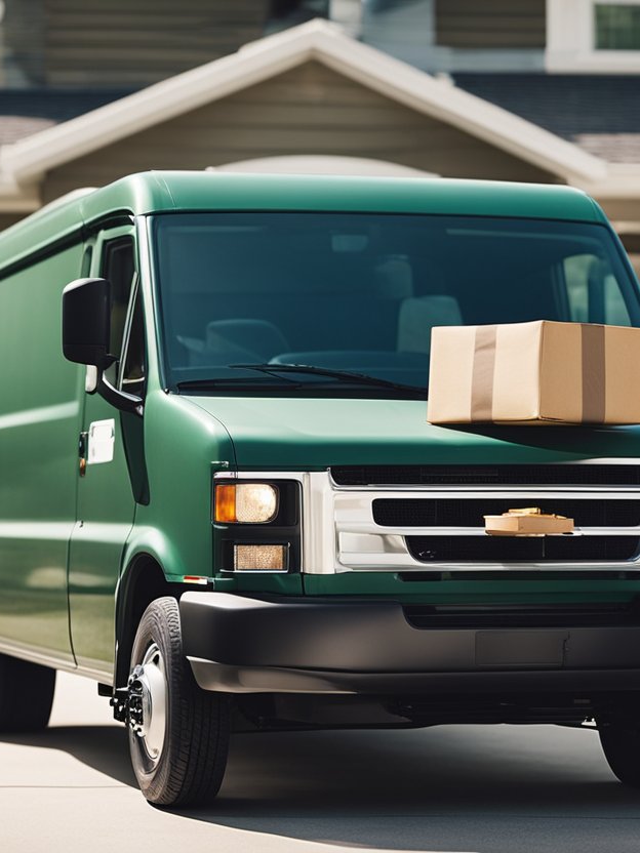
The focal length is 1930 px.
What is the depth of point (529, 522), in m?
6.871
